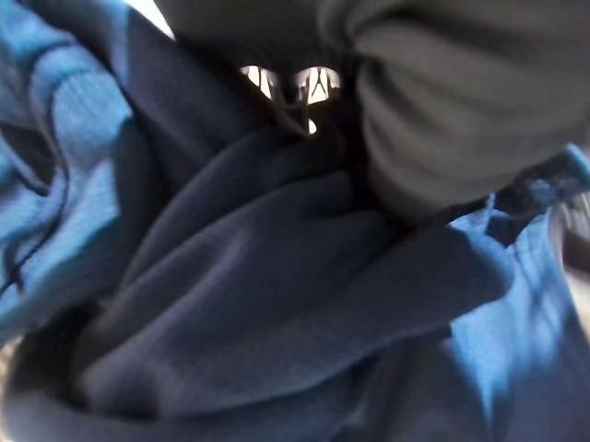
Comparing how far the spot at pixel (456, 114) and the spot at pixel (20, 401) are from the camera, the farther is the spot at pixel (20, 401).
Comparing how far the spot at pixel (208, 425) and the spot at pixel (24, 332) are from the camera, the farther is the spot at pixel (24, 332).
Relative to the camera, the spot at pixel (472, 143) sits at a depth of 58 mm.
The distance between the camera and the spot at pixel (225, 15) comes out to 62 mm.
